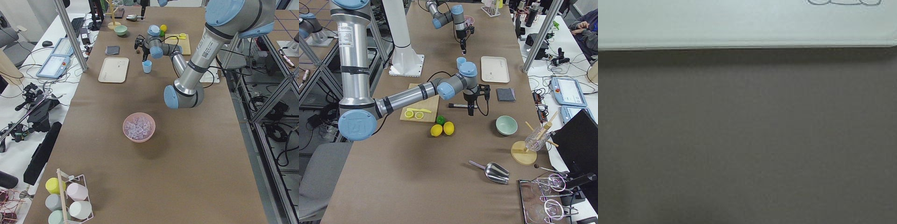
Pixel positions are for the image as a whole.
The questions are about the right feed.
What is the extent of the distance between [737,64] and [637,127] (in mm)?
77

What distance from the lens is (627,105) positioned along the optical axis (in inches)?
11.60

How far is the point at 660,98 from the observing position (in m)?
0.301

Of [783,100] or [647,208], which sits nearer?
[647,208]

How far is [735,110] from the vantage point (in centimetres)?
31.0

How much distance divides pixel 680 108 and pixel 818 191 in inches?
4.08

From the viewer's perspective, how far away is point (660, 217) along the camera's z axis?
28.4 centimetres

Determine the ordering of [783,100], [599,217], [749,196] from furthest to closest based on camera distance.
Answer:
1. [783,100]
2. [749,196]
3. [599,217]

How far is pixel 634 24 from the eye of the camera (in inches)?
12.06

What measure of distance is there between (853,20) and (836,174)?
0.113 meters

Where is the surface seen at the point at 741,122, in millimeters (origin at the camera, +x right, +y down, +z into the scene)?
(-4, 7, 310)

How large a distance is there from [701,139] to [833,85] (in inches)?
3.97

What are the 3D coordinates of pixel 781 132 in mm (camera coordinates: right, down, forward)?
(22, 13, 315)

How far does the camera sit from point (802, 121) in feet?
1.050

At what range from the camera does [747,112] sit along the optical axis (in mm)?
312

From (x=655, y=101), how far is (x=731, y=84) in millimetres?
50

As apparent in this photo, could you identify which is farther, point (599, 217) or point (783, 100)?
point (783, 100)

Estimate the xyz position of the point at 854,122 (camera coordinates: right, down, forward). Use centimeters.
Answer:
(7.4, 0.7, 32.9)

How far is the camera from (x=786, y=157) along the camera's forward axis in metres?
0.311

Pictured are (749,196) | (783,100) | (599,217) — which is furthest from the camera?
(783,100)

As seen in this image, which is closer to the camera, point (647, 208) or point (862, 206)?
point (647, 208)

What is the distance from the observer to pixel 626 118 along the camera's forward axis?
29.3 centimetres

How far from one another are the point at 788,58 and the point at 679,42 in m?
0.076
